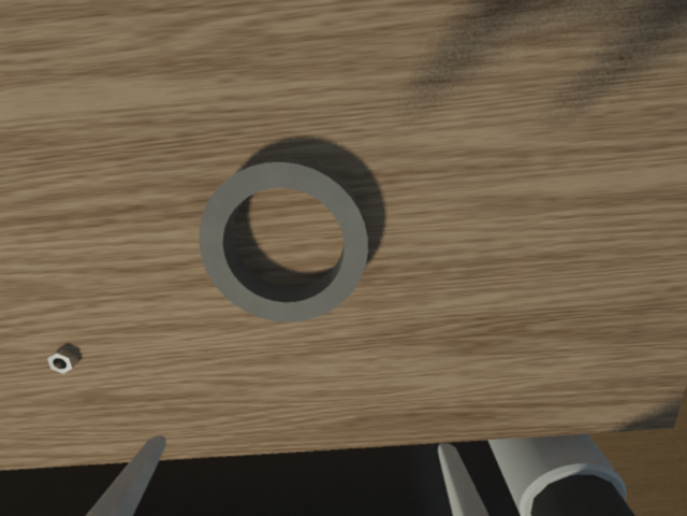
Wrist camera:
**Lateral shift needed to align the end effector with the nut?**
left 20.8 cm

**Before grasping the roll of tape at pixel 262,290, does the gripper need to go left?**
yes

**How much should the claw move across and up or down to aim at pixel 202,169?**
left 8.0 cm, up 5.3 cm

